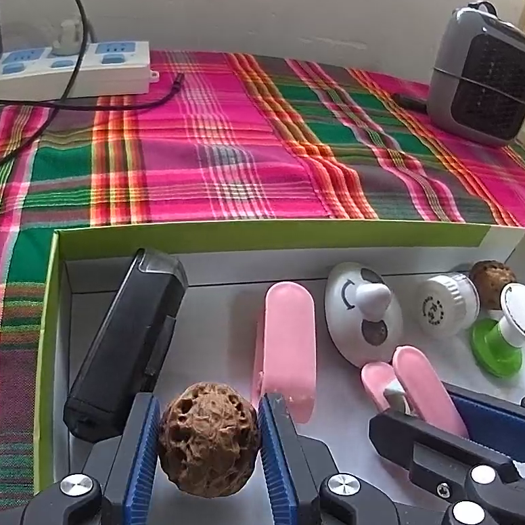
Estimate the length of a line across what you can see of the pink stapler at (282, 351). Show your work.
Actual size ≈ 2.0 cm
Edge pixels: (255, 349), (317, 354)
Size in pixels = sqrt((317 - 255)^2 + (354 - 349)^2) = 62 px
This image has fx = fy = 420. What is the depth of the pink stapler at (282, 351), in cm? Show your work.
Depth = focal length * actual size / size in pixels = 420 * 2.0 / 62 = 13.5 cm
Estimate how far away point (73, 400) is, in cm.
10.9
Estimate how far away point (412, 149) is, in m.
0.297
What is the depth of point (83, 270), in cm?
15.5
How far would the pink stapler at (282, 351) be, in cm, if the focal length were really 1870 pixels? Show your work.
Depth = focal length * actual size / size in pixels = 1870 * 2.0 / 62 = 60.3 cm
